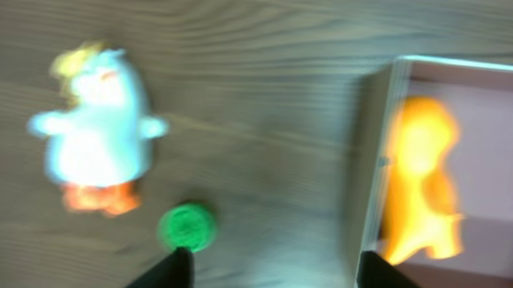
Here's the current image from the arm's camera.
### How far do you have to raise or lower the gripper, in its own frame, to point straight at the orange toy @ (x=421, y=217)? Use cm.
7.4 down

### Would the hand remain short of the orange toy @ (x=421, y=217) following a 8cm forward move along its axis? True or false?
true

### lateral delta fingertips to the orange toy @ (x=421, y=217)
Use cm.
11.8 right

